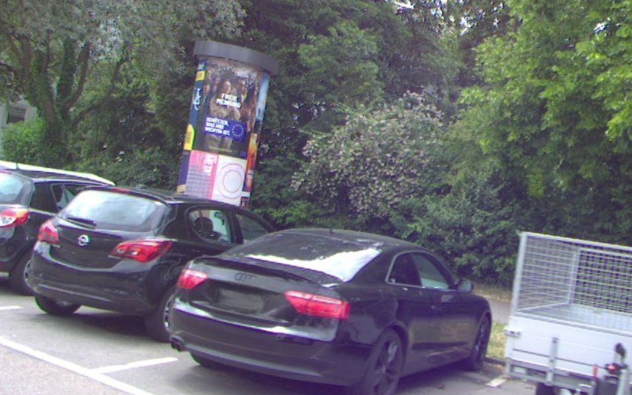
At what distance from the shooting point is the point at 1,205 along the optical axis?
30.3 feet

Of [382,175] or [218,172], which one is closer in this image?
[218,172]

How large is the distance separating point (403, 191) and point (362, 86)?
3.34 m

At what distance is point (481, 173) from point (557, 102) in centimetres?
345

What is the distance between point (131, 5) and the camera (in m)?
14.5

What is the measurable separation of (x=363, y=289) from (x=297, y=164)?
15099mm

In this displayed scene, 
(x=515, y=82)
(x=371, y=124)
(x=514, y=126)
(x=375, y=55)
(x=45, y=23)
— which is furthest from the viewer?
(x=375, y=55)

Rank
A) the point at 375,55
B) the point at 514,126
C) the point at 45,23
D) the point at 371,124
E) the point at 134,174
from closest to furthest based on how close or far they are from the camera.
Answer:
the point at 45,23 < the point at 514,126 < the point at 371,124 < the point at 375,55 < the point at 134,174

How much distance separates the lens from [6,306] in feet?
28.0

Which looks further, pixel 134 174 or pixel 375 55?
pixel 134 174

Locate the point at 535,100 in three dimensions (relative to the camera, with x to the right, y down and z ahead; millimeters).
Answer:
(4461, -1897, 14316)

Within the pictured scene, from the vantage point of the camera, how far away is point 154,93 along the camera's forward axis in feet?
70.2

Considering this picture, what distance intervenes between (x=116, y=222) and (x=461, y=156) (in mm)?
13365

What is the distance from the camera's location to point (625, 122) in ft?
37.4

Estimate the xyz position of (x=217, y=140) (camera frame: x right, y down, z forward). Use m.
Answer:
(-1.78, -1.01, 14.01)

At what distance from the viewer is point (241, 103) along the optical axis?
14.1m

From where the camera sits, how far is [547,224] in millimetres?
15789

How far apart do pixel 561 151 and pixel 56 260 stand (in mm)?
10034

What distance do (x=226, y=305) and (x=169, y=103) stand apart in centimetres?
1584

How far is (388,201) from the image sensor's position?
17950mm

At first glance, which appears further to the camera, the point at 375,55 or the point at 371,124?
the point at 375,55

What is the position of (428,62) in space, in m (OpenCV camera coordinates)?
(3.68, -4.18, 23.20)

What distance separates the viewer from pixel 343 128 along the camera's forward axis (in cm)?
1946
